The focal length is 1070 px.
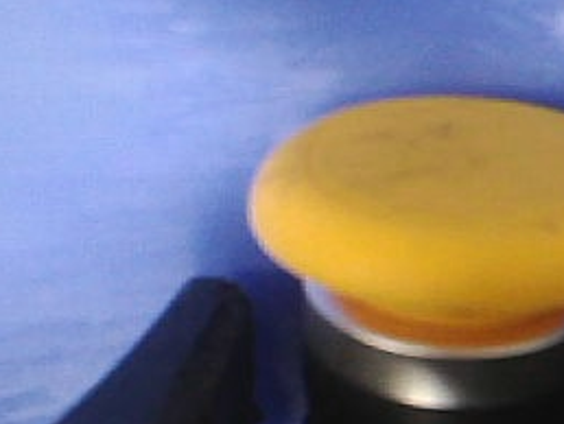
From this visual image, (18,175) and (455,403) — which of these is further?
(18,175)

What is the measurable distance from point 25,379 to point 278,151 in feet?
0.147

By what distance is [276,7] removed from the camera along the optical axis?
0.109 m

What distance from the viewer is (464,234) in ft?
0.306

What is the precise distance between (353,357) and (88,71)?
0.042 metres

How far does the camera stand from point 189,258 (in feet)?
0.401

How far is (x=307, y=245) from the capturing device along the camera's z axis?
3.84 inches

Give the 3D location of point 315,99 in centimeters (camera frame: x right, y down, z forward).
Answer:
(0.3, -1.2, 11.3)

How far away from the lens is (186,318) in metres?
0.113

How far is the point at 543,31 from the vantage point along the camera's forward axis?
0.106m

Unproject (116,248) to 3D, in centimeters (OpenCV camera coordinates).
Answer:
(-1.8, 0.4, 12.3)

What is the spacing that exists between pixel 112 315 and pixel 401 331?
42 millimetres

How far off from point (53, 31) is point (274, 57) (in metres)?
0.023

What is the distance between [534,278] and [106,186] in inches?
1.96

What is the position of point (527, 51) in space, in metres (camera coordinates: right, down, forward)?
(0.025, -0.016, 0.107)

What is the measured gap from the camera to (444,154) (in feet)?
0.335

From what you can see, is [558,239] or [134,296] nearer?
[558,239]

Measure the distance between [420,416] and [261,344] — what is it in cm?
3.2

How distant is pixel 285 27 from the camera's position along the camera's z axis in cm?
11.0

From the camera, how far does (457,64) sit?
0.109m
